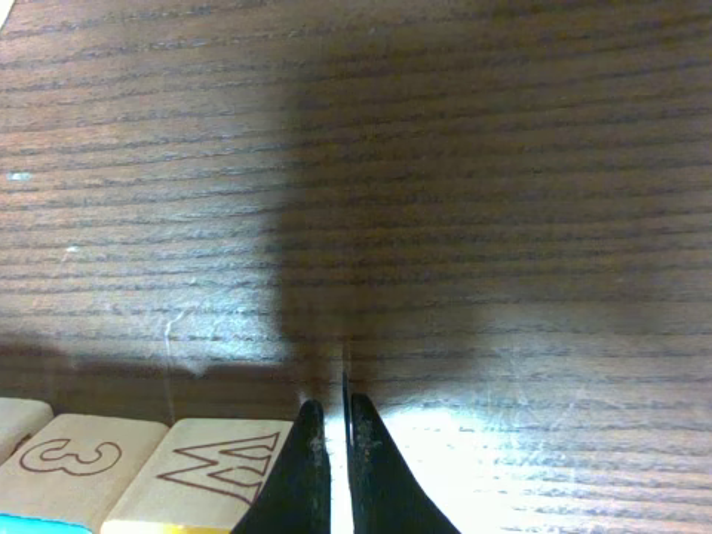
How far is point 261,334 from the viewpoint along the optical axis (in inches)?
3.89

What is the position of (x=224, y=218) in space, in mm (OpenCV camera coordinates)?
(-26, -9, 92)

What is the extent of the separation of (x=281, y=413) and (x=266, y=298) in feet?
0.09

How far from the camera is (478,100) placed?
0.08 meters

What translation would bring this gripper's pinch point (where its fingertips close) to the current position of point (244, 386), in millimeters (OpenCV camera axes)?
(-18, -9, 8)

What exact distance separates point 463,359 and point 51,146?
0.09 m

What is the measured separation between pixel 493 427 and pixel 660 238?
1.86 inches

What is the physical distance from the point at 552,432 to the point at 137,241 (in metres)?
0.09

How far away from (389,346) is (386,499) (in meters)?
0.04

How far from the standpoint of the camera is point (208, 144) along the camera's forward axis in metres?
0.09

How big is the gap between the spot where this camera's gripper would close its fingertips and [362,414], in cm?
1.6

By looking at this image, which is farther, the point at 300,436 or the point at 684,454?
the point at 684,454

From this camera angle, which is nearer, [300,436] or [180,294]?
[300,436]

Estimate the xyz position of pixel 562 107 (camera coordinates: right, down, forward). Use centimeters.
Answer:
(3.4, -2.7, 8.2)

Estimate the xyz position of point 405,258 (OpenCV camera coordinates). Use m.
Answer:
(0.009, -0.002, 0.092)

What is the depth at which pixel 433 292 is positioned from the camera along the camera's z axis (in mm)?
93

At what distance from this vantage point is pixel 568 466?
0.331ft

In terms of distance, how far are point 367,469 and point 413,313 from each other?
0.04m

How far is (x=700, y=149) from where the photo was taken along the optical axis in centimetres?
8.2

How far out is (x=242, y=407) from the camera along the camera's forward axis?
10.4cm

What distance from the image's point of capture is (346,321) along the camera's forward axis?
0.10 metres

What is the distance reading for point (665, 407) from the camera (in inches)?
3.76

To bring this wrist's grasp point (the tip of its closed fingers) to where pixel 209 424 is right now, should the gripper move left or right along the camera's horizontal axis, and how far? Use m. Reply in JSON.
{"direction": "left", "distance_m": 0.025}

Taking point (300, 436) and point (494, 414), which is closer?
point (300, 436)
